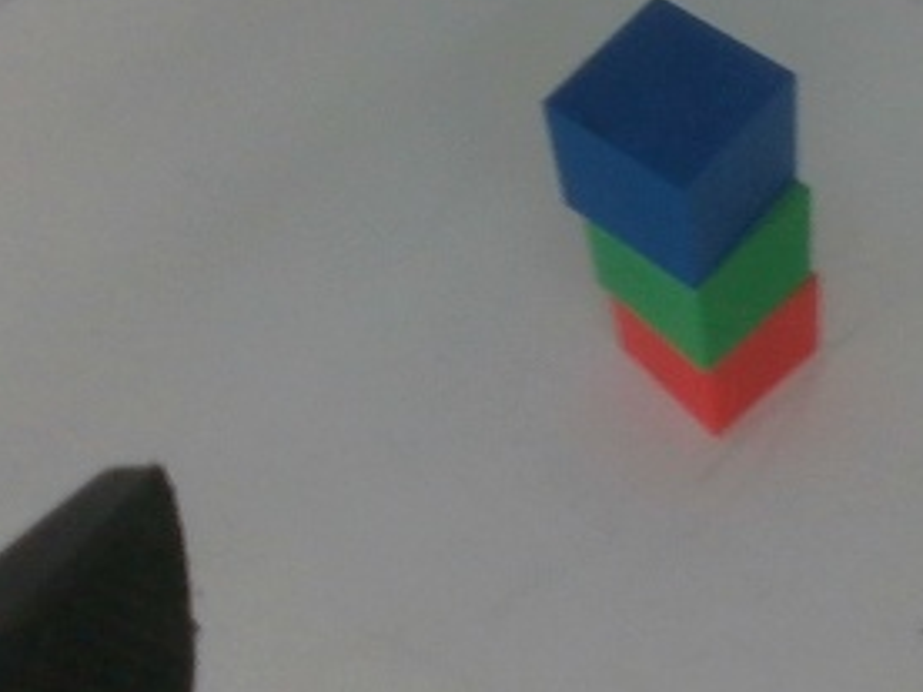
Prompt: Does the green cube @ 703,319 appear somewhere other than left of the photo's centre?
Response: yes

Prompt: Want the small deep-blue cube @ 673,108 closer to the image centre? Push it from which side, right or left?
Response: right

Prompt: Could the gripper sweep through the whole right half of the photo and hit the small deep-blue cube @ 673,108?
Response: yes

